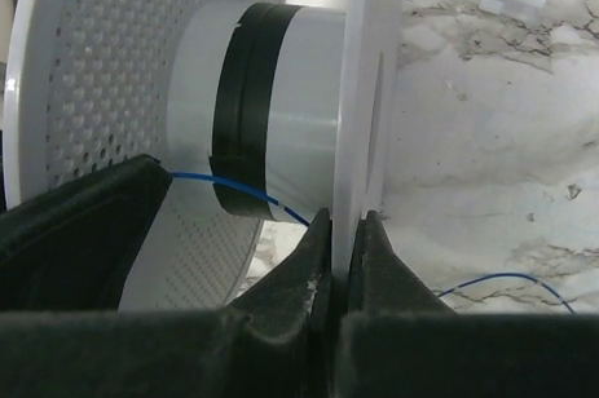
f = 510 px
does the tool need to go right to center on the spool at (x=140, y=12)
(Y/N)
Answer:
N
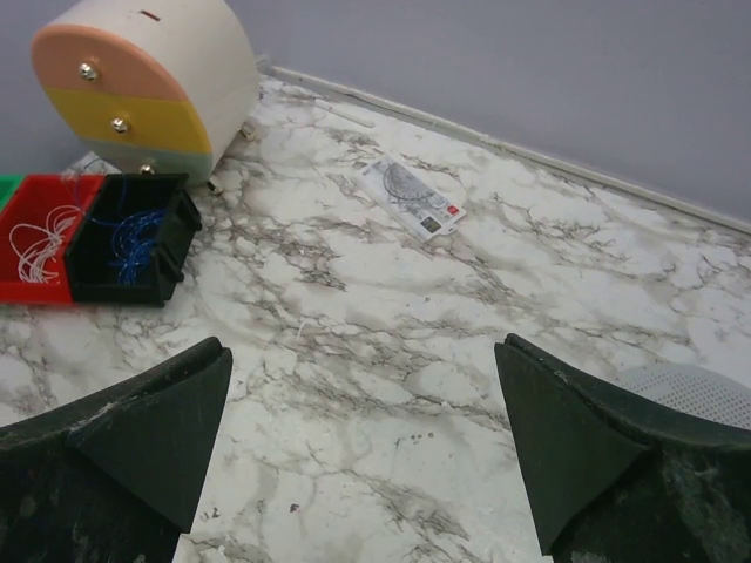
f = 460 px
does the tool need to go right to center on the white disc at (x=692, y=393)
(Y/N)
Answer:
Y
